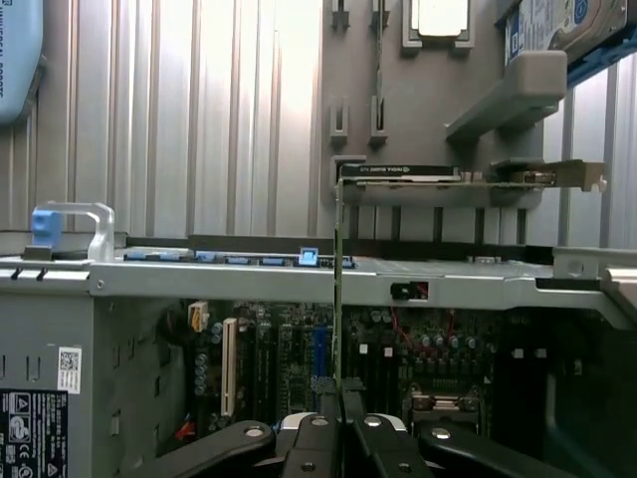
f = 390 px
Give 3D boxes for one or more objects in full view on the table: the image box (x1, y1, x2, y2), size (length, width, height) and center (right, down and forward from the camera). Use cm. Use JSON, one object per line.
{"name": "gray plastic holder", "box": [447, 51, 567, 141], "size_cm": [7.7, 3.0, 14.5], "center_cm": [15.5, -9.6, 30.1]}
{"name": "gray plastic holder", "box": [329, 98, 349, 149], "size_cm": [4.2, 1.6, 2.7], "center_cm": [1.8, -10.5, 36.2]}

